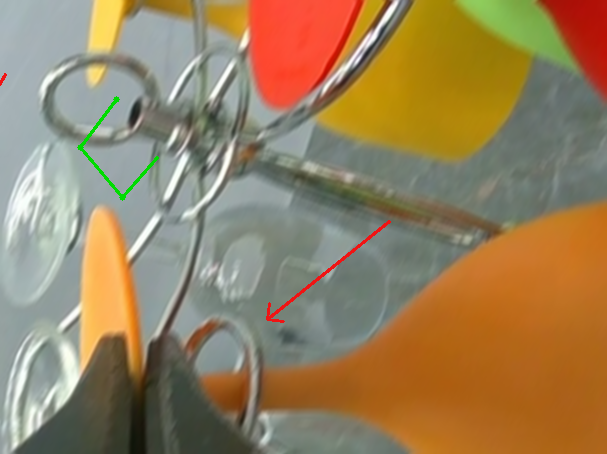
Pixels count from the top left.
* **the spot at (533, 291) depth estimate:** 16.7 cm.
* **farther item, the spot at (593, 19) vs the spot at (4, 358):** The spot at (4, 358).
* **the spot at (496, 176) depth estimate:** 60.8 cm.
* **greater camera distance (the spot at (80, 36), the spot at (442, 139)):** The spot at (80, 36).
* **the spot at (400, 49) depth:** 33.5 cm.
